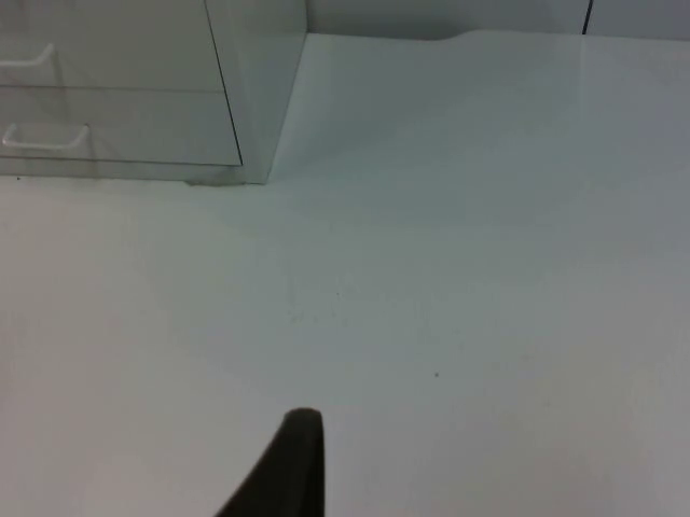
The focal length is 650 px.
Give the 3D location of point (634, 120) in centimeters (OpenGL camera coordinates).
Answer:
(26.8, 14.6, -61.3)

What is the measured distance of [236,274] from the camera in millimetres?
515

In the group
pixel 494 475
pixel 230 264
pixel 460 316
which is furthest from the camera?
pixel 230 264

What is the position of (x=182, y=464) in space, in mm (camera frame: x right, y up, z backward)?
(-101, -118, -416)

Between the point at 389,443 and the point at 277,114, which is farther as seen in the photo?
the point at 277,114

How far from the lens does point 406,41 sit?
2.361 feet

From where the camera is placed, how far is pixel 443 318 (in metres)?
0.479

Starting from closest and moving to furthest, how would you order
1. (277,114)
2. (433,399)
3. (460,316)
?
(433,399) < (460,316) < (277,114)

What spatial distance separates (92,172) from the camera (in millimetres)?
587

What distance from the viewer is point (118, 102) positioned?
521 millimetres

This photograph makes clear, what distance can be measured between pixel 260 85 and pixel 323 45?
20.5 cm

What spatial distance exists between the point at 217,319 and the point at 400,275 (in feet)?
0.469

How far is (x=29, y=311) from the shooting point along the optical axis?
50.1cm

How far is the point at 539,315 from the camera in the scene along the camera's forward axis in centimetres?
47.7

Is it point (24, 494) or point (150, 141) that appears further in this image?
point (150, 141)

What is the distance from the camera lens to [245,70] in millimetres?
496

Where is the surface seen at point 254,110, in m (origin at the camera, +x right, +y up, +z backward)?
(-0.071, 0.134, -0.530)

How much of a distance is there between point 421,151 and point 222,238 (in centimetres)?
19.9

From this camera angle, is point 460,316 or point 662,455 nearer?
point 662,455

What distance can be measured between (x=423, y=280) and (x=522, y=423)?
133 mm

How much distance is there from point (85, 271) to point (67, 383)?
0.103 meters

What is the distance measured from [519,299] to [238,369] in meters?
0.210

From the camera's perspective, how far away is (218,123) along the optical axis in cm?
52.8
